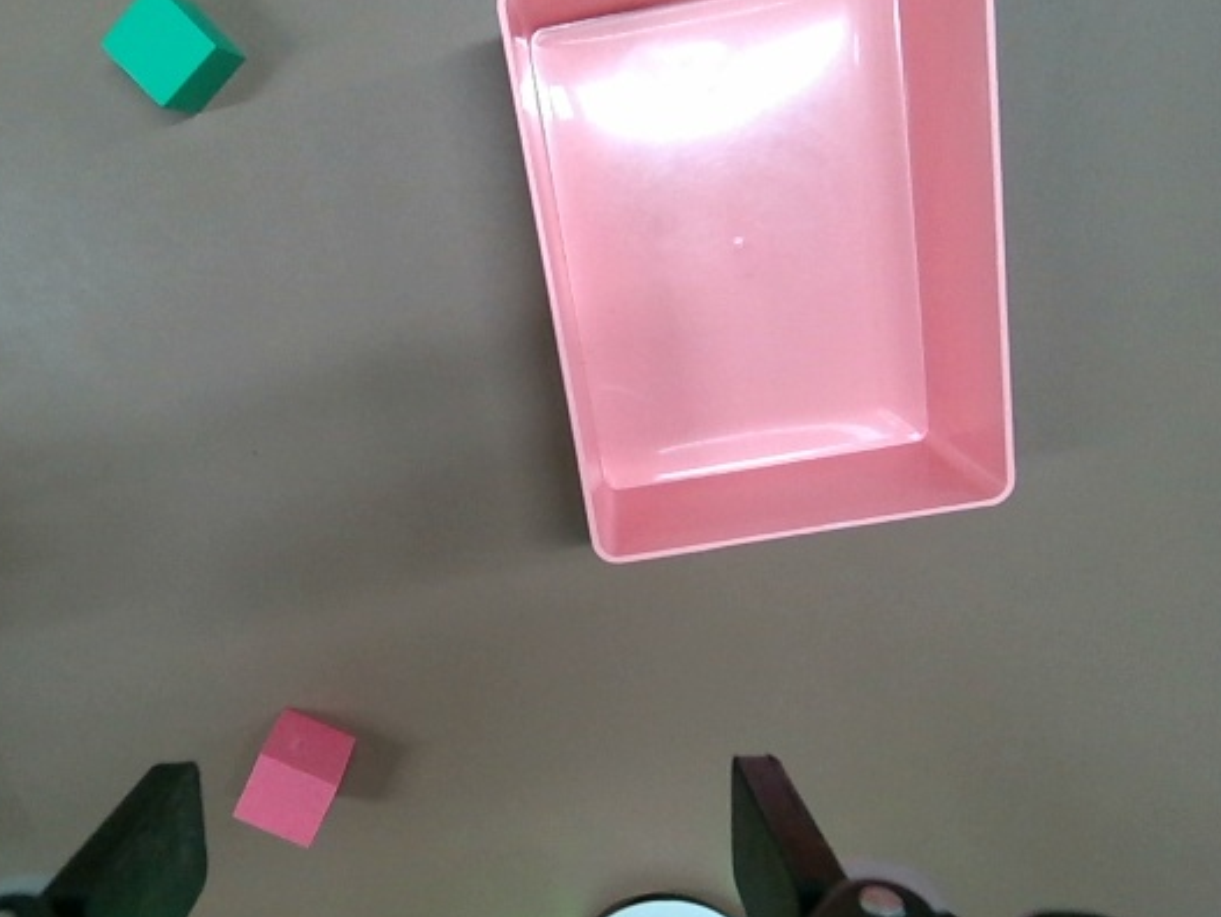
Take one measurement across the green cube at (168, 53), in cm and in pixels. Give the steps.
True size: about 5.5 cm
Edges: (138, 84), (205, 17)
Size in the image = sqrt((205 - 138)^2 + (84 - 17)^2) = 95 px
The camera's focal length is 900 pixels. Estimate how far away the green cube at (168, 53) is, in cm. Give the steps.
Distance = focal length * true size / size in the image = 900 * 5.5 / 95 = 52.1 cm
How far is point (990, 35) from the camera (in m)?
0.442
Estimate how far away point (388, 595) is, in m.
0.652
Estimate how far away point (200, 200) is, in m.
0.580
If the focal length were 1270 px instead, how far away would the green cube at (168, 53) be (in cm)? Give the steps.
Distance = focal length * true size / size in the image = 1270 * 5.5 / 95 = 73.5 cm
